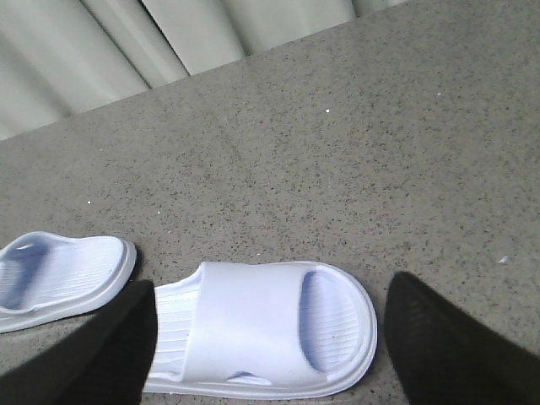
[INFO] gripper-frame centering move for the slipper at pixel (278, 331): right 0.5 centimeters; down 11.1 centimeters
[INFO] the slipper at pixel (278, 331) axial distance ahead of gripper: 12.6 centimeters
